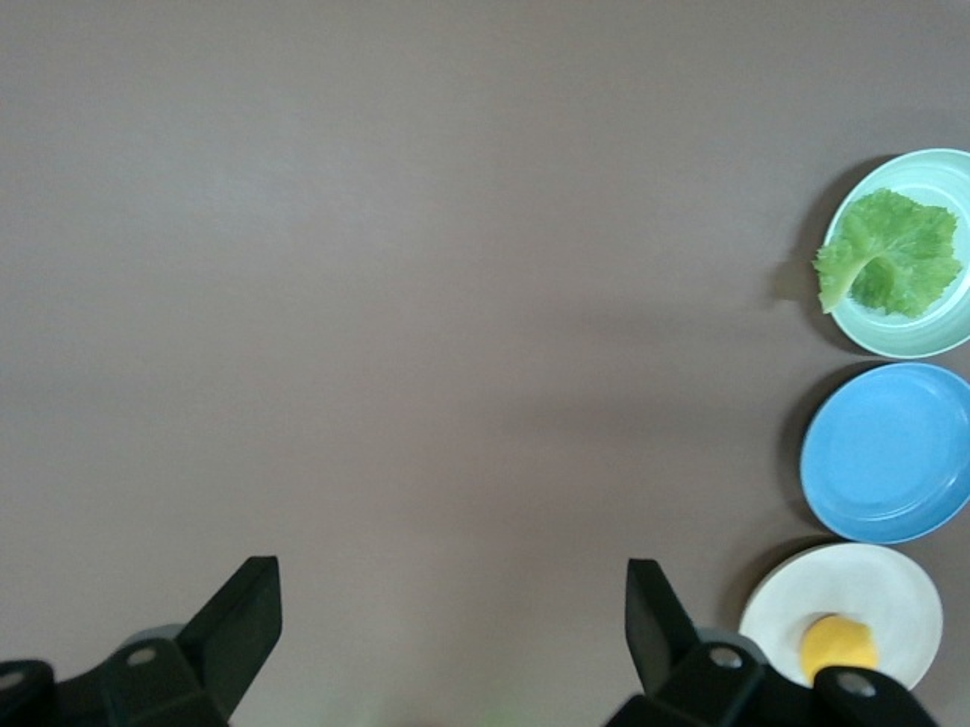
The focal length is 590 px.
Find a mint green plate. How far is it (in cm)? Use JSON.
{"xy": [931, 174], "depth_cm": 55.8}
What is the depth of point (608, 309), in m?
0.585
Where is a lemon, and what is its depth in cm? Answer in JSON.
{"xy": [837, 639], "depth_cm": 63.4}
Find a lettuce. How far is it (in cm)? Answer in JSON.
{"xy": [887, 258], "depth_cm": 55.7}
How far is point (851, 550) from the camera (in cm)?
63.5
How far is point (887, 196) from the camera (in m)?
0.561
